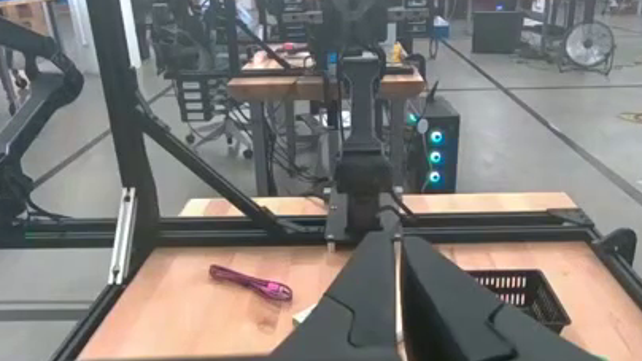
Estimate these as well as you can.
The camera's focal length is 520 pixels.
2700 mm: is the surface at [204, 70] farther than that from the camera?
no
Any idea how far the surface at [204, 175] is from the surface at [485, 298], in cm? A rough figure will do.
77
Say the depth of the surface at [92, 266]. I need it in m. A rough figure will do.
2.32
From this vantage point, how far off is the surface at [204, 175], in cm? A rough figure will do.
82
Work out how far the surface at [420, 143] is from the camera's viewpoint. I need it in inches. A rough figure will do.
109
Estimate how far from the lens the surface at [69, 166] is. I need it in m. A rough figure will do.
3.52
